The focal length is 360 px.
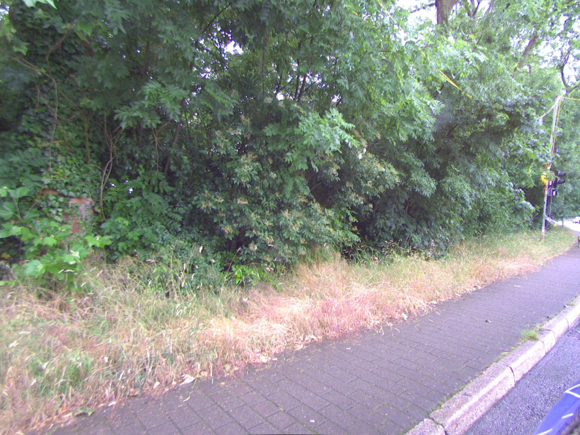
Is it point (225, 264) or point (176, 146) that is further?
point (225, 264)

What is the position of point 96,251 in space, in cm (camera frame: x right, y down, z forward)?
(-225, 38, 418)

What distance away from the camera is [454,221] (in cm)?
986

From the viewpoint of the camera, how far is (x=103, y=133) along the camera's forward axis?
4489 millimetres

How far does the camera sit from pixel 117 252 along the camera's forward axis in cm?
423

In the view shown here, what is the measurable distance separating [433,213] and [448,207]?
5.61ft

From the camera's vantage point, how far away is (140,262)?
4291 mm

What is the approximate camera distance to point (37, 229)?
3.45 m

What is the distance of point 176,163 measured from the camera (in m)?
4.54

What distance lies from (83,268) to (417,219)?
288 inches

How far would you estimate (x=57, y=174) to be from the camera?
3.86 meters

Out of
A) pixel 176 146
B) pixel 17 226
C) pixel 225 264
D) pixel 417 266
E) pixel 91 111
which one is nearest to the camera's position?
pixel 17 226

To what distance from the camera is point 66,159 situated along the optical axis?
392 centimetres

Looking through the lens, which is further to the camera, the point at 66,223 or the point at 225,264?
the point at 225,264

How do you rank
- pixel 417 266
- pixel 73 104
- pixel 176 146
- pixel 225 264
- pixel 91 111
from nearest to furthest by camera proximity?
pixel 73 104 < pixel 91 111 < pixel 176 146 < pixel 225 264 < pixel 417 266

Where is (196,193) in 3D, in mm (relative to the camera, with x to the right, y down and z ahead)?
(-1312, -333, 5049)

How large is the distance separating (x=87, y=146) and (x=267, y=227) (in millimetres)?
2251

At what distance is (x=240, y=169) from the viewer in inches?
159

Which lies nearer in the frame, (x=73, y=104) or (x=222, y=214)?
(x=73, y=104)

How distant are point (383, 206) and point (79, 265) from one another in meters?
5.93

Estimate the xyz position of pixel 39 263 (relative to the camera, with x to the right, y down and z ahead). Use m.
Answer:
(-2.10, 0.37, 3.01)

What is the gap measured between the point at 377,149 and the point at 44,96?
557 centimetres

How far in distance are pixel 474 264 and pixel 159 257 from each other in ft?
19.7
